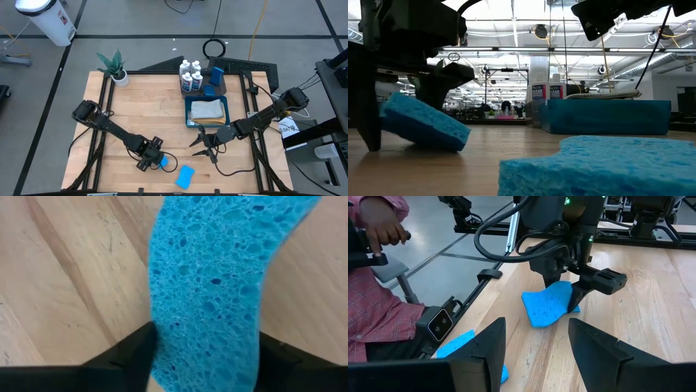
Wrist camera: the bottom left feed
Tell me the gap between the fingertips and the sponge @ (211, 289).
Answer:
approx 1.7 inches
